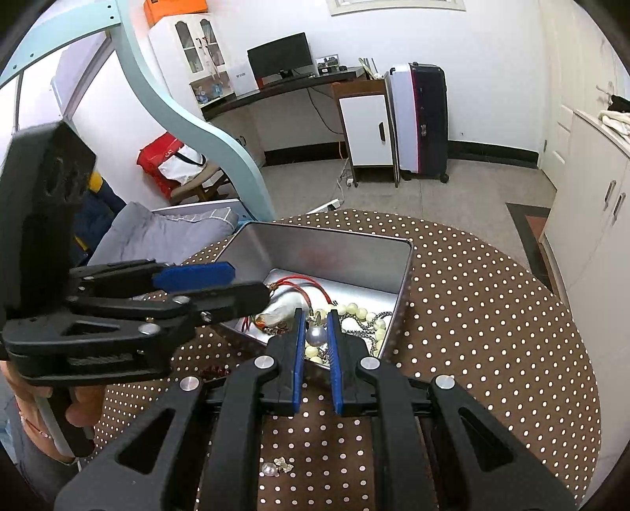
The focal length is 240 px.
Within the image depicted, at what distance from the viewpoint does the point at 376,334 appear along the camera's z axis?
17.2cm

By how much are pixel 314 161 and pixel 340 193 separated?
0.657m

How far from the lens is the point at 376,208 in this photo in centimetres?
138.9

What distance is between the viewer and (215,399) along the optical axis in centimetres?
6.3

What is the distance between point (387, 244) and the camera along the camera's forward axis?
0.513 ft

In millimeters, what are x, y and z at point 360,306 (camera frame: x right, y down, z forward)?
(37, 40, 196)

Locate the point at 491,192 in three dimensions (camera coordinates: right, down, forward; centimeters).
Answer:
(116.9, -42.9, 125.9)

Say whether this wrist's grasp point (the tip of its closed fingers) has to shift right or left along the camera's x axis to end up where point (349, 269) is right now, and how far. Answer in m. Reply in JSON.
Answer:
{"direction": "right", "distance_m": 0.027}

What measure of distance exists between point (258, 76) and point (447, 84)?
4.873 ft

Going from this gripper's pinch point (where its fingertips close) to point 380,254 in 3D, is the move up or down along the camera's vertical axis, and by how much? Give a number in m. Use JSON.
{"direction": "up", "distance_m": 0.038}

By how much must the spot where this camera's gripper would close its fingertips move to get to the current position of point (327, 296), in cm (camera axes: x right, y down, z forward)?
(1.0, -0.3, 7.8)

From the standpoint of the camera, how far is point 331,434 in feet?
0.436

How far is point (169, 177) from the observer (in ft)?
4.318

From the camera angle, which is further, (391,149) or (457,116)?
(457,116)

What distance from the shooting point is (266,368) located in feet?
0.242

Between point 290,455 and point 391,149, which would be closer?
point 290,455

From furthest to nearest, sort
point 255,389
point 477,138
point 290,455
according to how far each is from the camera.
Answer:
point 477,138 → point 290,455 → point 255,389

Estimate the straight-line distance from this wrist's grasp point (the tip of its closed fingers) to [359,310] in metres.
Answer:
0.069

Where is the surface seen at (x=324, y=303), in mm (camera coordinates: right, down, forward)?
(8, 40, 206)

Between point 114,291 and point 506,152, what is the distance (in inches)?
93.52

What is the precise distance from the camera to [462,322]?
0.161 metres

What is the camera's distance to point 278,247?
0.216m

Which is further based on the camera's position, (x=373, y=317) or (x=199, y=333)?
(x=199, y=333)

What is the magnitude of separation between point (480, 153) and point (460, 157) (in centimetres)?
21.7

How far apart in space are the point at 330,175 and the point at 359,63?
3.111 ft

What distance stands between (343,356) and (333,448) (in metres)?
0.100

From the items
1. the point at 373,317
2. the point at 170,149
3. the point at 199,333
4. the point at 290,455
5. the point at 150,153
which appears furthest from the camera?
the point at 170,149
